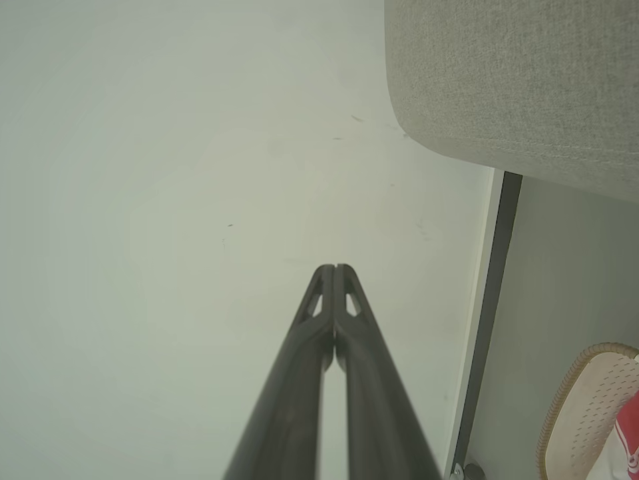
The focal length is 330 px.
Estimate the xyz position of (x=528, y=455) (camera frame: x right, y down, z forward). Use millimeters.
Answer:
(469, 483, 642)

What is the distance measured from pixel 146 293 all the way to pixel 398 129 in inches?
23.80

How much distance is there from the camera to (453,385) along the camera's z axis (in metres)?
0.845

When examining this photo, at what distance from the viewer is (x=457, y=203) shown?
65.4cm

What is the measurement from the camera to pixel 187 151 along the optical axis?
606 mm

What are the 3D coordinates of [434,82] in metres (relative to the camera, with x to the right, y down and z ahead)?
(0.101, -0.138, 0.286)

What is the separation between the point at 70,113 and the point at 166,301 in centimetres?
37.5

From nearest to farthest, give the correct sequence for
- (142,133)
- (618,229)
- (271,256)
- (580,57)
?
(580,57), (618,229), (142,133), (271,256)

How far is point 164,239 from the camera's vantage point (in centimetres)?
66.1

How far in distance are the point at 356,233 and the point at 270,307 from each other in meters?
0.255

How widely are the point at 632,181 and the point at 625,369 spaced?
14.70 inches

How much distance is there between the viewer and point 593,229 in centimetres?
48.9

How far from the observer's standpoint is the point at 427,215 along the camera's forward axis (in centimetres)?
66.3

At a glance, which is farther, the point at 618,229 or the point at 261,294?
the point at 261,294

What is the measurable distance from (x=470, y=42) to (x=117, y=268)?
0.709 m

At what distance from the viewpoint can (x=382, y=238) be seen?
0.678 metres

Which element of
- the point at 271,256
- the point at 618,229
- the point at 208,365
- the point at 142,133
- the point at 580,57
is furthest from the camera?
the point at 208,365

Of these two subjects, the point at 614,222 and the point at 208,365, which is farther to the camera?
the point at 208,365

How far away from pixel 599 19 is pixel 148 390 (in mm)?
970

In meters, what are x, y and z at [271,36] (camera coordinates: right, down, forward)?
(-0.075, -0.325, 0.547)

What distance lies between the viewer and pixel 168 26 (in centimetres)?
53.7

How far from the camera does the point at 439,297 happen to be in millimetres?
736

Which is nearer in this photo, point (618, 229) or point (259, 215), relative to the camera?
point (618, 229)
